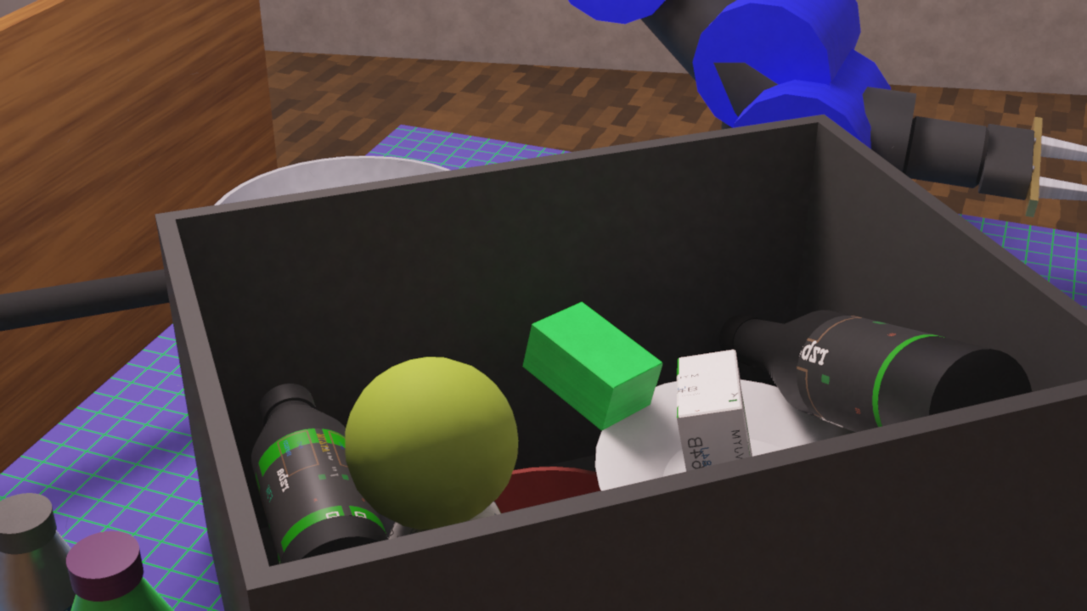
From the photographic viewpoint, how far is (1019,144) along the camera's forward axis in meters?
0.979

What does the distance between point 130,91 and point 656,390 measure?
2.103ft

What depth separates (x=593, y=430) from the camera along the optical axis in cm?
87.7

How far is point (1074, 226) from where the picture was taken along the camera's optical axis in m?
2.955

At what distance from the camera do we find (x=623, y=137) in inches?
131.71

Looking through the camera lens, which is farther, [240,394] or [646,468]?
[240,394]

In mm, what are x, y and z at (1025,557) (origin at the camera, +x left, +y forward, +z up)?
(-220, 614, -115)

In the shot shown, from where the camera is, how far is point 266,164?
142.6 centimetres

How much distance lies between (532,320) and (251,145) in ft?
2.194

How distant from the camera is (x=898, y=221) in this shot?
0.752 m

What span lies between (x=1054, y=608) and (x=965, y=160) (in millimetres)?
416

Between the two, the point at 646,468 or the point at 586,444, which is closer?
the point at 646,468

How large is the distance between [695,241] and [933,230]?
6.22 inches

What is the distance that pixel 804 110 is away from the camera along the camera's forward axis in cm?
95.1

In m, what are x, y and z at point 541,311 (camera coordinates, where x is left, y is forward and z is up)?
(0.001, 0.815, -0.003)

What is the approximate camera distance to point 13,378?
110.7 centimetres

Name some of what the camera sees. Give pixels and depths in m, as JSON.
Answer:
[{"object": "bottle", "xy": [870, 368], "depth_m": 0.671}]
